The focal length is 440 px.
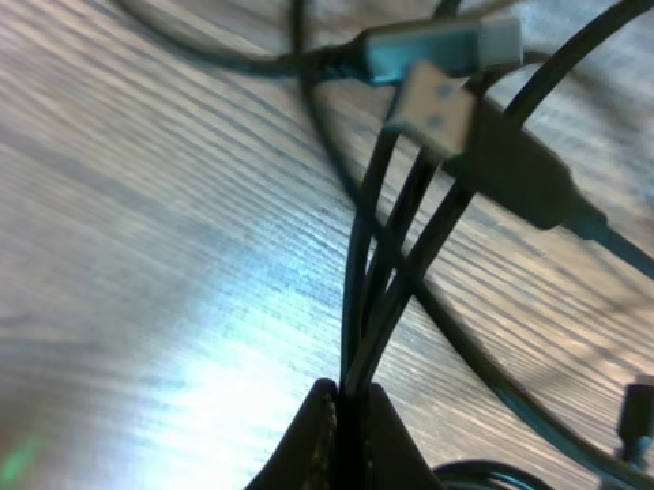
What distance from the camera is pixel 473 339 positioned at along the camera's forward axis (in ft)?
0.640

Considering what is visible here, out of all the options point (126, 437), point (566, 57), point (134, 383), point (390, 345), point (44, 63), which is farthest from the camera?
point (126, 437)

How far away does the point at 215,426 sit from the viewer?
0.245m

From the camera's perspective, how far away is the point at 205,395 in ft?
0.767

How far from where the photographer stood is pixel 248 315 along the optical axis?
0.673ft

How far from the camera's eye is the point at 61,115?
172 millimetres

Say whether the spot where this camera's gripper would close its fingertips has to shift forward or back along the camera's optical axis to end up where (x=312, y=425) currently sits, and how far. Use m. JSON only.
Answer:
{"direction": "back", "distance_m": 0.024}

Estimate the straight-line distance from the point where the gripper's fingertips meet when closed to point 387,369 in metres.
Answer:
0.119

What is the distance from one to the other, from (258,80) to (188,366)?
0.145 m

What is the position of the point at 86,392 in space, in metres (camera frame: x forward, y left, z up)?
(0.245, 0.129, -0.080)

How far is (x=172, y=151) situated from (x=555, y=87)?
0.139m

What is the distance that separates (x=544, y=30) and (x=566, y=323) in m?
0.118

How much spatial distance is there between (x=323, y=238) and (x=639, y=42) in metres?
0.127

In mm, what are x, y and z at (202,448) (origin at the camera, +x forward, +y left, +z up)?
(255, 71, -116)

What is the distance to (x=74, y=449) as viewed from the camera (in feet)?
0.886

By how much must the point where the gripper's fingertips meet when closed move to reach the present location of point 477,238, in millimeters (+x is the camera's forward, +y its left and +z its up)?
(77, -55, 36)

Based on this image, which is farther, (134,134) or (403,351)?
(403,351)

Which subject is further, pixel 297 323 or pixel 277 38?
pixel 297 323

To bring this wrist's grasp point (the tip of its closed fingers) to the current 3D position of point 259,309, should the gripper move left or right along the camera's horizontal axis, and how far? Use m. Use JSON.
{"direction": "left", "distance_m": 0.035}

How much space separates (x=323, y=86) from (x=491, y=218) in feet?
0.261

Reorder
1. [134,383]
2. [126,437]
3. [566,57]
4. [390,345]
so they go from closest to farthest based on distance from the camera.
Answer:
[566,57] → [390,345] → [134,383] → [126,437]

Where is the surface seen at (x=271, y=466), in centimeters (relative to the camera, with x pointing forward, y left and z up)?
(6.0, 0.7, -3.0)

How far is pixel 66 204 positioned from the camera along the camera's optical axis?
0.625 feet

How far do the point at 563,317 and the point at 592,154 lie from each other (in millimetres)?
72

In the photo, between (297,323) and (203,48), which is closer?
(203,48)

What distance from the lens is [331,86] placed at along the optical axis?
0.502ft

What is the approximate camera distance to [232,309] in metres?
0.205
